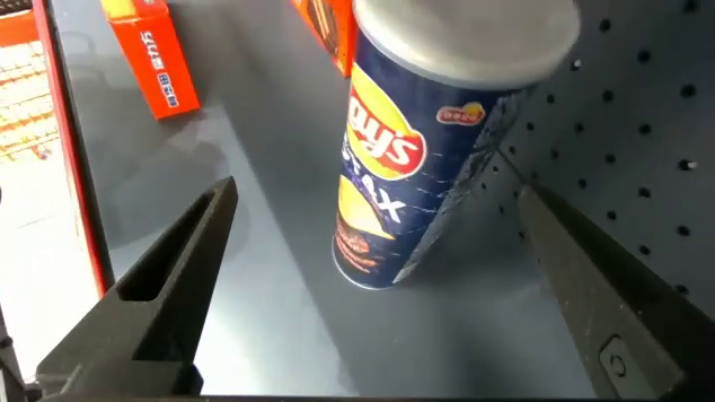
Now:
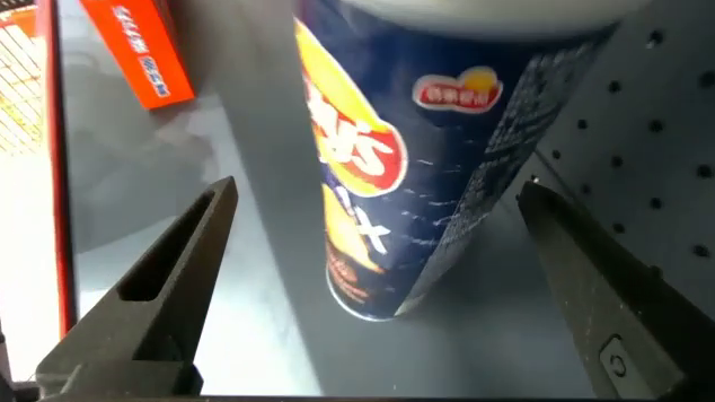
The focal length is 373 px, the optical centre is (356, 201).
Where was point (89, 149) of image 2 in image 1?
[106, 156]
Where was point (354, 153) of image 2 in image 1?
[388, 150]
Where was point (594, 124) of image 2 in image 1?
[538, 126]
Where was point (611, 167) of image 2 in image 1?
[551, 158]
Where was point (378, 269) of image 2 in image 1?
[390, 236]
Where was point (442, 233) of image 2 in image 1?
[441, 203]
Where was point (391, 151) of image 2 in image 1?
[416, 148]
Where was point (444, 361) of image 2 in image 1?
[433, 318]
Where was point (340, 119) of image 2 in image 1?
[382, 129]
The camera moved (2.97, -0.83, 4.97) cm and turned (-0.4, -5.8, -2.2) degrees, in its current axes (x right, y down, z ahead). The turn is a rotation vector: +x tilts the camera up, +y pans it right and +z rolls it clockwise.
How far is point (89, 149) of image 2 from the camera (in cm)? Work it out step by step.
Same point in image 1: (106, 156)
Lens distortion: small
With the camera's turn undone = (106, 156) rotated by (0.4, 5.8, 2.2) degrees = (159, 148)
Disparity in x = 159 - 89 = 70 px
Pixels from centre = 159 - 356 = -197 px
Depth = (focal length * move right - pixels from centre * move ahead) / disparity = (373 * 2.97 - (-197) * 4.97) / 70 = (1107.81 - (-979.09)) / 70 = 2086.9 / 70 = 29.8 cm
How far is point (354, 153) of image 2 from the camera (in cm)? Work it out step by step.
Same point in image 1: (388, 150)
Lens distortion: small
With the camera's turn undone = (388, 150) rotated by (0.4, 5.8, 2.2) degrees = (429, 149)
Disparity in x = 429 - 354 = 75 px
Pixels from centre = 429 - 356 = 73 px
Depth = (focal length * move right - pixels from centre * move ahead) / disparity = (373 * 2.97 - 73 * 4.97) / 75 = (1107.81 - 362.81) / 75 = 745 / 75 = 9.9 cm
